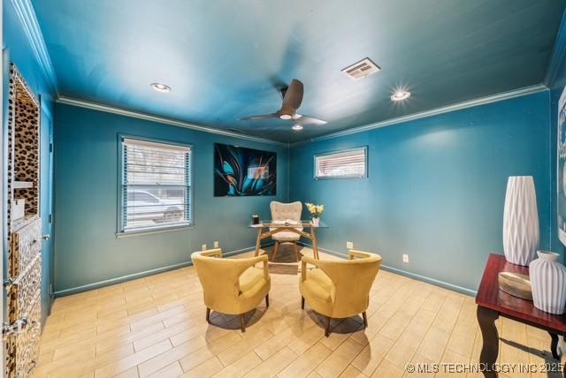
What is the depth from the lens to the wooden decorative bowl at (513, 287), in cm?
131.8
